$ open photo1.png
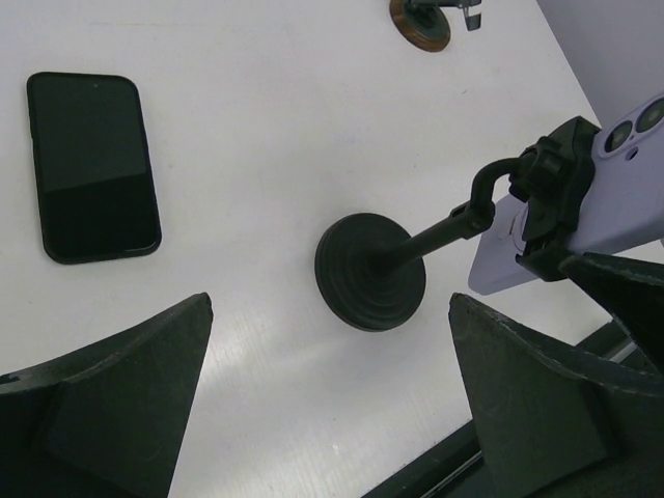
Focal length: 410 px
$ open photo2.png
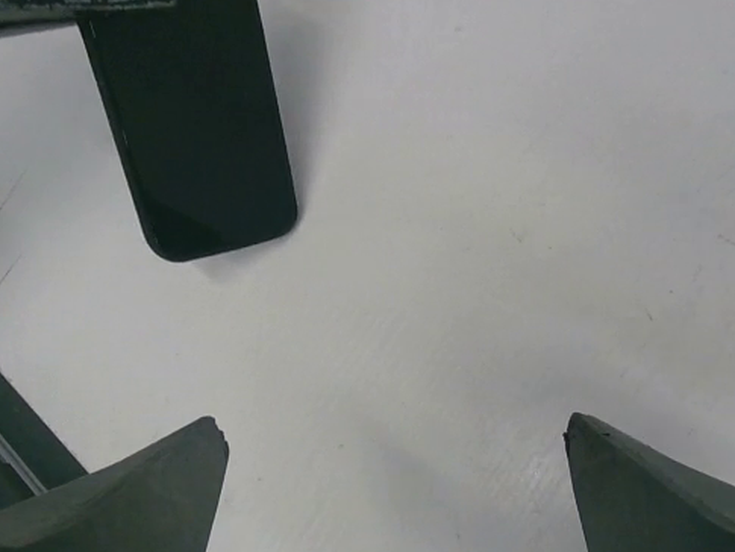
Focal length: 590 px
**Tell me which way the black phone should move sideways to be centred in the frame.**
right

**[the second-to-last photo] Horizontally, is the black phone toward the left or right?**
left

